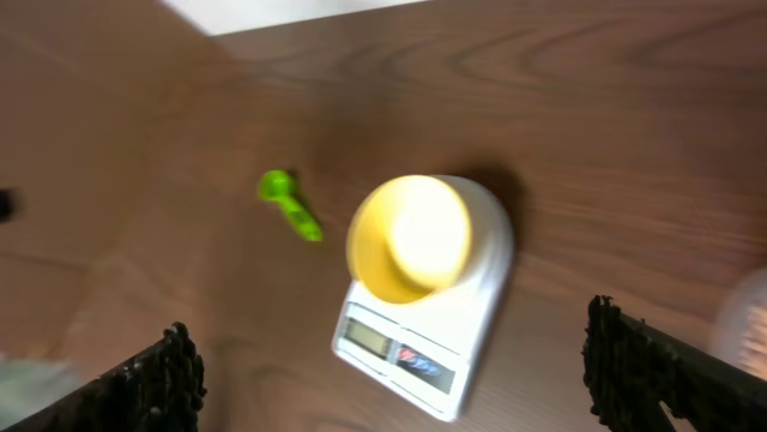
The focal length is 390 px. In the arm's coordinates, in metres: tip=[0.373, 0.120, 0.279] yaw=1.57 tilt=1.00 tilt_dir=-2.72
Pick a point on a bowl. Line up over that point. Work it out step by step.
Bowl: at (409, 240)
Spot straight below the gripper: (571, 387)
Error right in the picture ≈ -0.117 m
Error up in the picture ≈ 0.135 m
Picture right, in the arm's axes = (cos(yaw), sin(yaw)) = (cos(1.57), sin(1.57)) = (0.001, 1.000)
Picture up, in the arm's axes = (-sin(yaw), cos(yaw)) = (-1.000, 0.001)
Move = error right × picture right + error up × picture up = -0.117 × (0.001, 1.000) + 0.135 × (-1.000, 0.001) = (-0.135, -0.117) m
Target = tip + move = (0.373, 0.120) + (-0.135, -0.117) = (0.238, 0.003) m
Length of the move = √((-0.135)² + (-0.117)²) = 0.179 m
Lined up before the move (within 0.02 m)? 0.179 ≥ 0.02, so no
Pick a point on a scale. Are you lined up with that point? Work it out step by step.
Scale: at (411, 343)
Spot straight below the gripper: (571, 387)
Error right in the picture ≈ -0.134 m
Error up in the picture ≈ 0.041 m
Picture right, in the arm's axes = (cos(yaw), sin(yaw)) = (cos(1.57), sin(1.57)) = (0.001, 1.000)
Picture up, in the arm's axes = (-sin(yaw), cos(yaw)) = (-1.000, 0.001)
Move = error right × picture right + error up × picture up = -0.134 × (0.001, 1.000) + 0.041 × (-1.000, 0.001) = (-0.041, -0.134) m
Target = tip + move = (0.373, 0.120) + (-0.041, -0.134) = (0.332, -0.014) m
Length of the move = √((-0.041)² + (-0.134)²) = 0.140 m
Lined up (within 0.02 m)? 0.140 ≥ 0.02, so no
